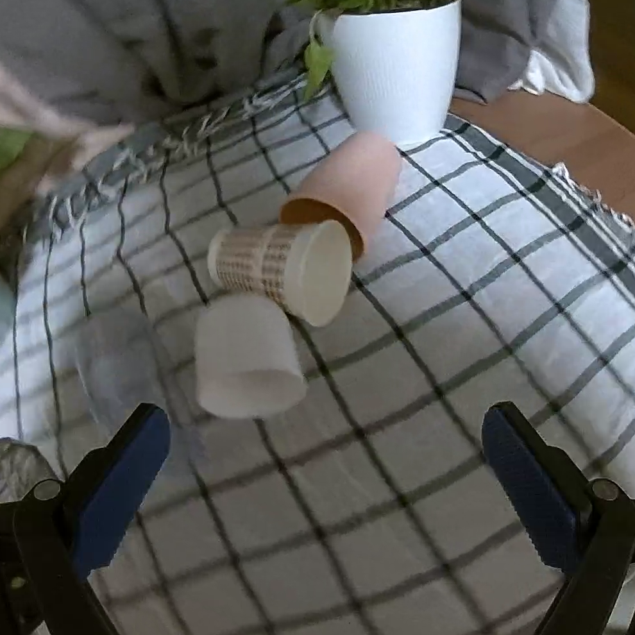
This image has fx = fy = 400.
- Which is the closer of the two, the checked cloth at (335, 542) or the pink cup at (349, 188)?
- The checked cloth
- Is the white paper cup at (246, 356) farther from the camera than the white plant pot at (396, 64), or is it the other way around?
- The white plant pot
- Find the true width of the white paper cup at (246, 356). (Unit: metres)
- 0.062 metres
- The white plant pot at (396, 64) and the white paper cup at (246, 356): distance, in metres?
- 0.267 metres
